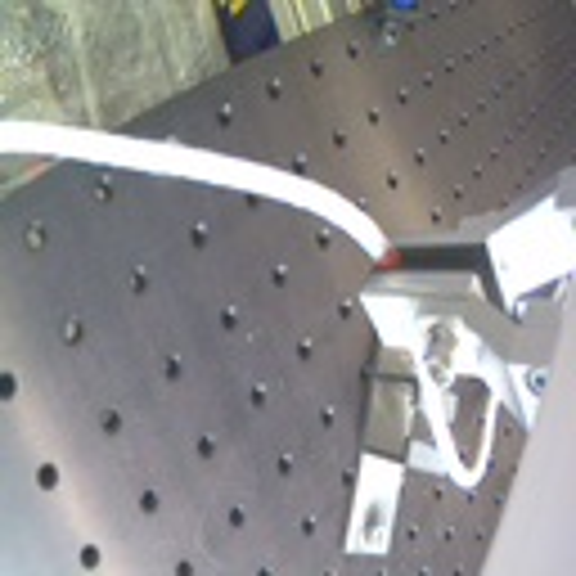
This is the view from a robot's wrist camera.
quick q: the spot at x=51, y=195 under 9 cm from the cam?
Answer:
no
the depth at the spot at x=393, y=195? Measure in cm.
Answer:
21.8 cm
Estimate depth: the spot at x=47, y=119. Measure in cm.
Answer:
24.9 cm
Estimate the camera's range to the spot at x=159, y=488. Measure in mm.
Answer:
150 mm
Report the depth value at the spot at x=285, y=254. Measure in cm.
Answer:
18.2 cm
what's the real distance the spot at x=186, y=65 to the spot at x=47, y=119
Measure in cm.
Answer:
9.6 cm
